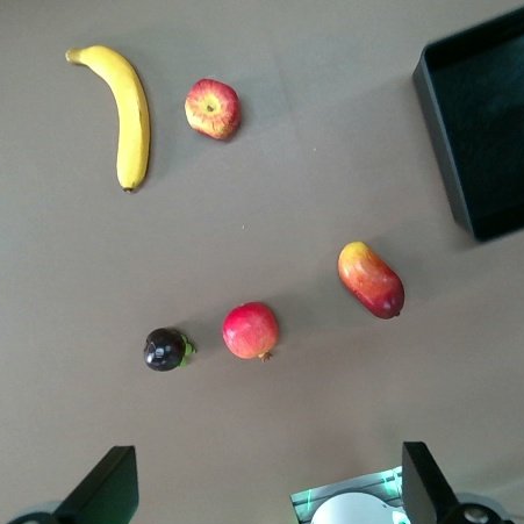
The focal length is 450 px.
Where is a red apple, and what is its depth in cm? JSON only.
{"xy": [210, 105], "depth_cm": 55.7}
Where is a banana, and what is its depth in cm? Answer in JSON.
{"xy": [105, 60], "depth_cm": 57.7}
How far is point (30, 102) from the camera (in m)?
0.609
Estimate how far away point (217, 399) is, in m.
0.713
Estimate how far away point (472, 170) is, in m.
0.624
